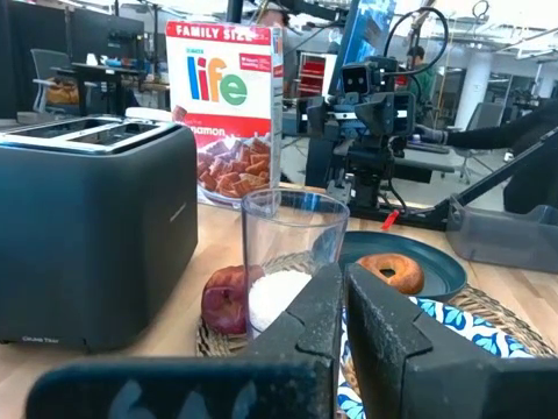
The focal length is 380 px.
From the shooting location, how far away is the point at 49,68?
4.606 meters

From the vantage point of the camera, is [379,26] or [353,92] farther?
[379,26]

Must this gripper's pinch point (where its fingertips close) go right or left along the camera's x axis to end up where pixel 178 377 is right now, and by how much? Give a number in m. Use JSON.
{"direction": "left", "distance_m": 0.028}

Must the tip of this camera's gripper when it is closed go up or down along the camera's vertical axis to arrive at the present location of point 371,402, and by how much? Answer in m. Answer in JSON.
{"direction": "down", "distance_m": 0.020}

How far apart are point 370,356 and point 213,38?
60.8 cm

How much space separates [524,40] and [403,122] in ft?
14.138

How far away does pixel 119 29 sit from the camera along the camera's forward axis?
4.421 m

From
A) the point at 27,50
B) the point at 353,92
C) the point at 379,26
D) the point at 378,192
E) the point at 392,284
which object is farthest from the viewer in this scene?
the point at 27,50

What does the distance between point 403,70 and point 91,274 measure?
0.571 meters

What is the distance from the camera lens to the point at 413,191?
3.649 feet

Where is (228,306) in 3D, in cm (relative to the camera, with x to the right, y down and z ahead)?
(-4.6, 9.1, 35.5)

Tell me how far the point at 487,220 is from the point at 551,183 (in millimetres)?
234

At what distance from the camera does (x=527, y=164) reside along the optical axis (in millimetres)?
655

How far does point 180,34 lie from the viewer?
61.3cm

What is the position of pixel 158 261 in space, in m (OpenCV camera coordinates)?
(-0.114, 0.049, 0.368)

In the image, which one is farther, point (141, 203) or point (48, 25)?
point (48, 25)

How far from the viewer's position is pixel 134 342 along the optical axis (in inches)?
14.15

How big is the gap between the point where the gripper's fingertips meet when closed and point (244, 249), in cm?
19.2

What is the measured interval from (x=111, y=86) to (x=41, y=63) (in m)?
0.901

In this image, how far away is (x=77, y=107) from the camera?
463.3 cm

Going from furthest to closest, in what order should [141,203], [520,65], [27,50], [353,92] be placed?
[27,50] > [520,65] > [353,92] > [141,203]

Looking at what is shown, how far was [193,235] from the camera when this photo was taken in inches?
19.47

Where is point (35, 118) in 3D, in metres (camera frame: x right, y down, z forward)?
(-2.927, -1.100, 4.760)

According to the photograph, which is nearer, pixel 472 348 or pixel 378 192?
pixel 472 348

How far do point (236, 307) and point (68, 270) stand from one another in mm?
141

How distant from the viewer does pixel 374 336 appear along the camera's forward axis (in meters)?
0.072

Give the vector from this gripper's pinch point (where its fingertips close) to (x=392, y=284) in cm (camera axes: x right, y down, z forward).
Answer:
(12.5, 7.5, 35.8)
